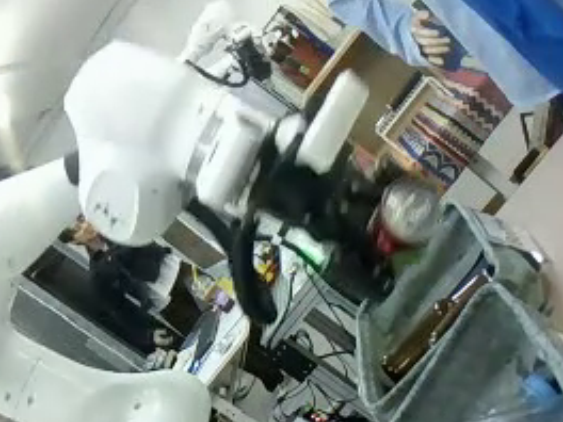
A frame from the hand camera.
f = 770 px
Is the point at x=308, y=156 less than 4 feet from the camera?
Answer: Yep
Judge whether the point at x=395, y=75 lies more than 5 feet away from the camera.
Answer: Yep
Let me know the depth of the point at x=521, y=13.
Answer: 3.6 feet
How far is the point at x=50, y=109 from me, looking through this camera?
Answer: 17.1 feet
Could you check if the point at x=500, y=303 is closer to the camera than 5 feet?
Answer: Yep
